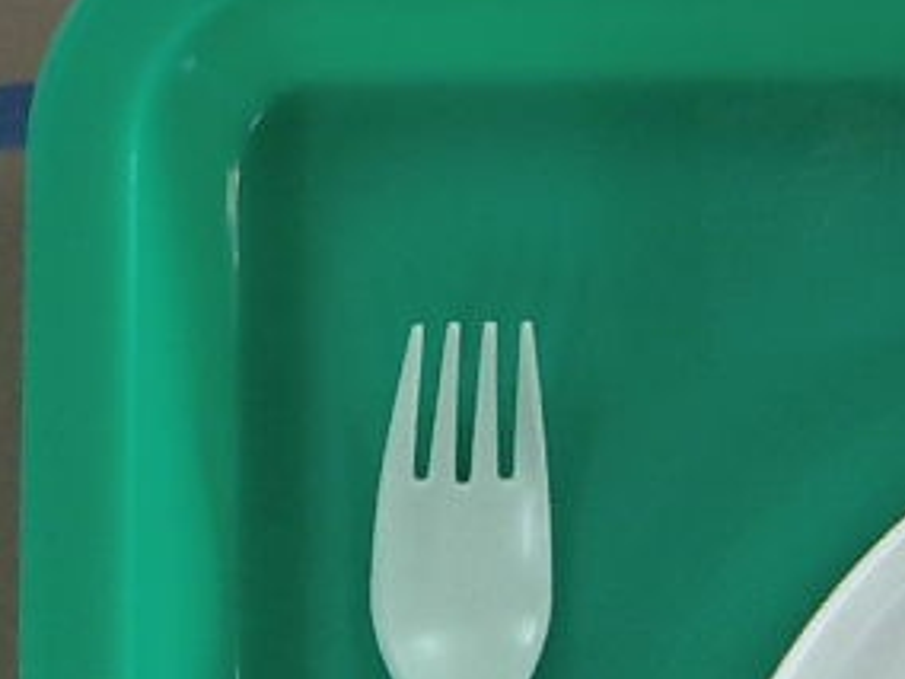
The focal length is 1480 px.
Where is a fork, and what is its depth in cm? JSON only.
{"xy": [463, 537], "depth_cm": 21.2}
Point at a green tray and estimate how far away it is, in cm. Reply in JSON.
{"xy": [846, 170], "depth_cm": 22.4}
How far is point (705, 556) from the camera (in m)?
0.218
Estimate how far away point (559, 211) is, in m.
0.221
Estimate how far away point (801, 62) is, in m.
0.219
